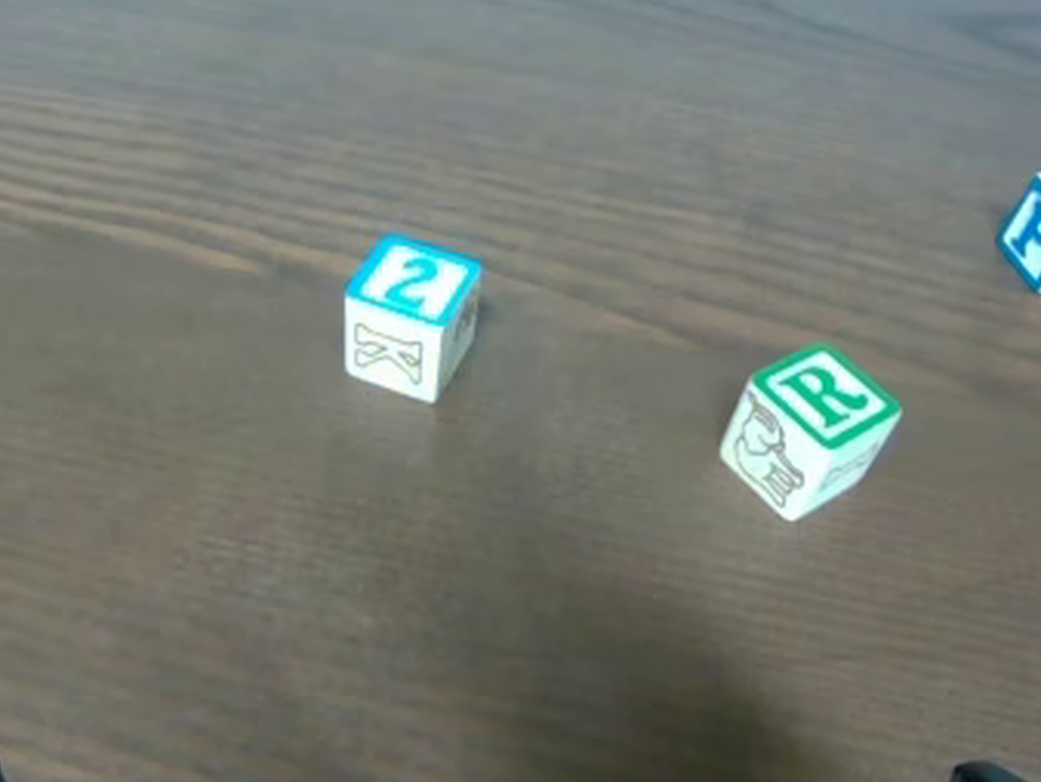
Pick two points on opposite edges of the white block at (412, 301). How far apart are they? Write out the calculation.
True span ≈ 4.0 cm
Edges: (386, 386), (430, 248)
Span in the image = √((430 − 386)² + (386 − 248)²) = 145 px
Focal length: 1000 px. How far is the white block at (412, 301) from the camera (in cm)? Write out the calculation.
Depth = focal length × true span / span in the image = 1000 × 4.0 / 145 = 27.6 cm
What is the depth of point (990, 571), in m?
0.262
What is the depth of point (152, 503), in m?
0.254
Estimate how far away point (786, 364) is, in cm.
26.2
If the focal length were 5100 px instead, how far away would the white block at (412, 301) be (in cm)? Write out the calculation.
Depth = focal length × true span / span in the image = 5100 × 4.0 / 145 = 140.7 cm
